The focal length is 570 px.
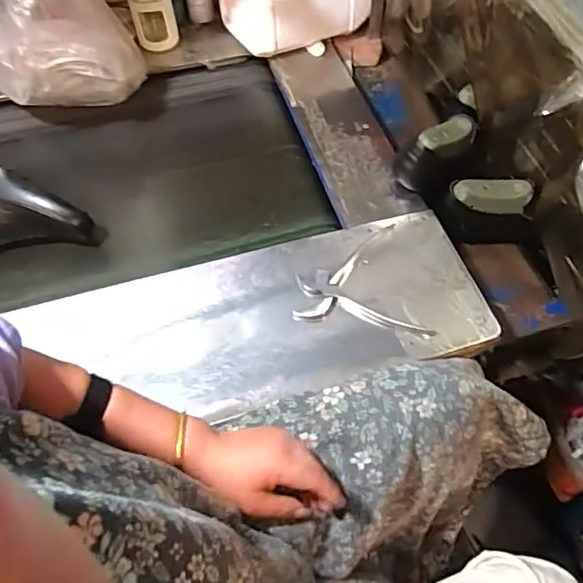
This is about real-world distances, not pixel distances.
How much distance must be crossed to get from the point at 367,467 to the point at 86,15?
786mm

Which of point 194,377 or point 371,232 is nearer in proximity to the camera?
point 194,377

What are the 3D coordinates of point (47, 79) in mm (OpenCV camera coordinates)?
(-365, -321, 870)

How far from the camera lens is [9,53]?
2.803 feet

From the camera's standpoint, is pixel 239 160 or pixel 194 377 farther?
pixel 239 160

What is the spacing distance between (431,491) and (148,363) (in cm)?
36.2

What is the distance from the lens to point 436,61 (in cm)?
104.3

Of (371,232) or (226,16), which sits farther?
(226,16)

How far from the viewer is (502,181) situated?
2.723 feet

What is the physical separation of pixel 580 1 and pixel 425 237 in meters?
0.354

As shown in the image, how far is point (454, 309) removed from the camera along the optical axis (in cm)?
74.0

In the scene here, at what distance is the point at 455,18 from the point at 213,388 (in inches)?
30.63

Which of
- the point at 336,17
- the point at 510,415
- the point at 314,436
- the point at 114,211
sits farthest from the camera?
the point at 336,17

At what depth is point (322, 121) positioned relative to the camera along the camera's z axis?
0.962 m

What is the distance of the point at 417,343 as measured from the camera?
71.7 cm

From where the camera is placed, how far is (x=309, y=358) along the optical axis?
0.724 meters

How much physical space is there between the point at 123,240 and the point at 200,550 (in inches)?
24.27

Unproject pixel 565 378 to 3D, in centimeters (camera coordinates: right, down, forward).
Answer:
(50.9, 16.1, 103.7)

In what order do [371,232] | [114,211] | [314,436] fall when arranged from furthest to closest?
[114,211], [371,232], [314,436]

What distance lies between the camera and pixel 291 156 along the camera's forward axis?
3.025 feet

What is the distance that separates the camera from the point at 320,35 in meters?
1.060

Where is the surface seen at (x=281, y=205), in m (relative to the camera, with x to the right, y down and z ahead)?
(-0.015, -0.132, 0.871)

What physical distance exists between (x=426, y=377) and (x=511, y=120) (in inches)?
16.96
